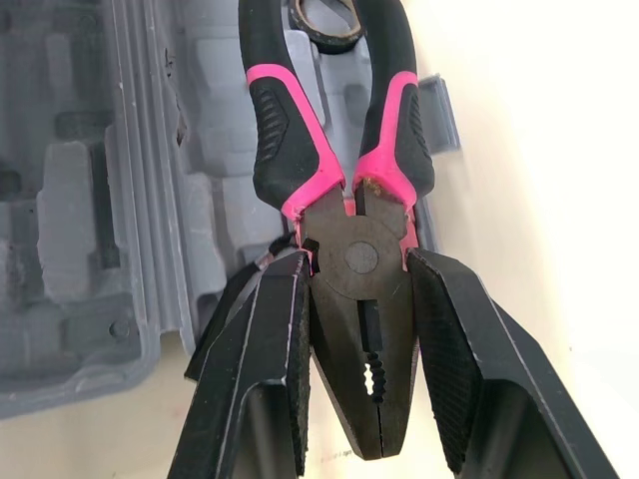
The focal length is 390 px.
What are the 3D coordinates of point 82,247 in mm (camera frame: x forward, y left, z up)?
(163, 99, -3)

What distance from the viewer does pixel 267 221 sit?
0.19m

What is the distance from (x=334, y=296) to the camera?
0.09 m

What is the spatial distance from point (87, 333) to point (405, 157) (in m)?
0.14

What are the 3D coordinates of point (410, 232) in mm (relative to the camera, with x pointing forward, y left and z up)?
(104, -24, 3)

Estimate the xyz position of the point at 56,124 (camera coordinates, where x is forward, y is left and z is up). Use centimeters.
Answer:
(17.2, 11.6, 5.2)

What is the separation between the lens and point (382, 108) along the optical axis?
0.339 ft

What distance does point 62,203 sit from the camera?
16.6 cm

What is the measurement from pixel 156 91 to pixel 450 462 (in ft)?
0.57

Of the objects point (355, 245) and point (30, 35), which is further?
point (30, 35)

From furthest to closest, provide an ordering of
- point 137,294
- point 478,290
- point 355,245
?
point 137,294 > point 355,245 > point 478,290

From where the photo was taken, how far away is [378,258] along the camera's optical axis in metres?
0.09

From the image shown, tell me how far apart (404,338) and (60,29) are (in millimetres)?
206

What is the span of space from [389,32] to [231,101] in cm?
10.6

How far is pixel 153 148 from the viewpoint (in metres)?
0.17

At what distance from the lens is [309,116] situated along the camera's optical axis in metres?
0.10

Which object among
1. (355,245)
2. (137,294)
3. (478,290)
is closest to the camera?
(478,290)

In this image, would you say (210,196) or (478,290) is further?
(210,196)

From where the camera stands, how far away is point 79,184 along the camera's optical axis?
6.65 inches

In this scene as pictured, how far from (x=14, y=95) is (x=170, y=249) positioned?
0.10m

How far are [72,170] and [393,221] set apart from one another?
0.15m

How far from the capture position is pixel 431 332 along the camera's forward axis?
0.08 metres

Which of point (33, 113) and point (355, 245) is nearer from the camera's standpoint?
point (355, 245)
